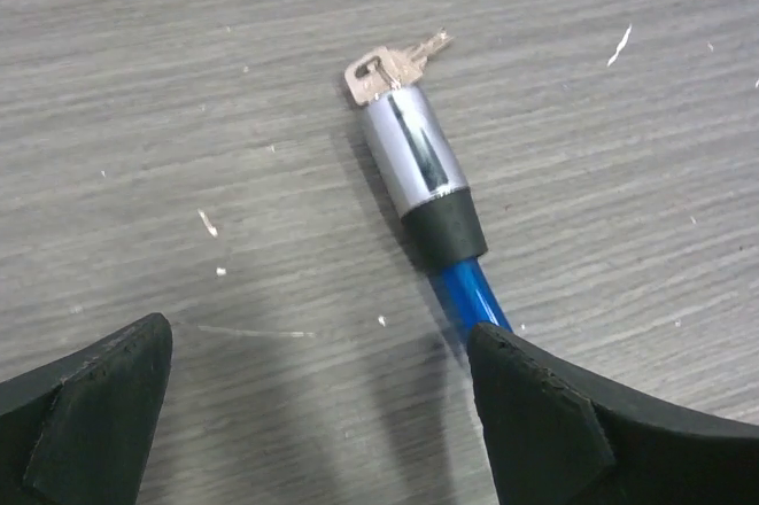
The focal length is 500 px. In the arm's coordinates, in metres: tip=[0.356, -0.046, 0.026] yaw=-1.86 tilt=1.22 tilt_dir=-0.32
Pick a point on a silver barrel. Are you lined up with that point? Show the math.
Silver barrel: at (416, 164)
Going straight down, the gripper lands at: (314, 338)
Gap right in the image ≈ 0.030 m
Gap up in the image ≈ 0.052 m
Image right, in the arm's axes = (cos(yaw), sin(yaw)) = (cos(-1.86), sin(-1.86)) = (-0.285, -0.958)
Image up, in the arm's axes = (-sin(yaw), cos(yaw)) = (0.958, -0.285)
Move = gap right × image right + gap up × image up = 0.030 × (-0.285, -0.958) + 0.052 × (0.958, -0.285) = (0.041, -0.044) m
New position = tip + move = (0.356, -0.046) + (0.041, -0.044) = (0.397, -0.090) m
Distance to move = √(0.041² + (-0.044)²) = 0.060 m
Lined up (within 0.02 m)? 0.060 ≥ 0.02, so no
